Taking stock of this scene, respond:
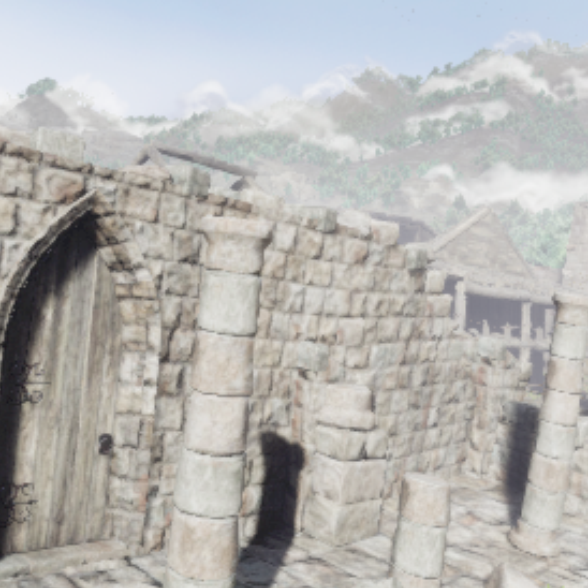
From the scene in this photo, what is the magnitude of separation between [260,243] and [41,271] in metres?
3.01

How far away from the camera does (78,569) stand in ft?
25.1

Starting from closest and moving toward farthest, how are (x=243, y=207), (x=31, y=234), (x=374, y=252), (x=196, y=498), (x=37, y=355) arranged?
(x=196, y=498), (x=31, y=234), (x=37, y=355), (x=243, y=207), (x=374, y=252)

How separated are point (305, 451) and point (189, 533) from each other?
4.46 metres

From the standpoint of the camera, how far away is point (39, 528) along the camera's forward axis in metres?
7.72

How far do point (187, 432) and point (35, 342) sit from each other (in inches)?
105

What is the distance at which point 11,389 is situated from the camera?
7.33m

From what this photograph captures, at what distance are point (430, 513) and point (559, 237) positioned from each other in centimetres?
5154

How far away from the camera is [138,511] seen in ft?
27.2

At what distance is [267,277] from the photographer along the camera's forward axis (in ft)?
31.3

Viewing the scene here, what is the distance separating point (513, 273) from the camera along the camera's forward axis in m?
35.7

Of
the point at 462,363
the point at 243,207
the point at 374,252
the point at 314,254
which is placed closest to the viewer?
the point at 243,207

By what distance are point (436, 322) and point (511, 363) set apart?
2608 mm

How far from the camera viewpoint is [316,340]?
10.4 meters

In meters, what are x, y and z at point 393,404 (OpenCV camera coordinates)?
(1.68, 1.90, 11.95)

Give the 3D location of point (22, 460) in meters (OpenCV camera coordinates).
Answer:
(-3.04, 1.85, 7.51)

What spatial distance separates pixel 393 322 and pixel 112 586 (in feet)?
20.5

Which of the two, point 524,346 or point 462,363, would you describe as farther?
point 524,346

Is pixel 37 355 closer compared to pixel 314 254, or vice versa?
pixel 37 355

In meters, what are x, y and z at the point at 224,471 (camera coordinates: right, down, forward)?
(-0.59, 1.47, 5.69)

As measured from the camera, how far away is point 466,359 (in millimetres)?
13903

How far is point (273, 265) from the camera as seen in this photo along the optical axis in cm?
960

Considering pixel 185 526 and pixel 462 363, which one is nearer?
pixel 185 526
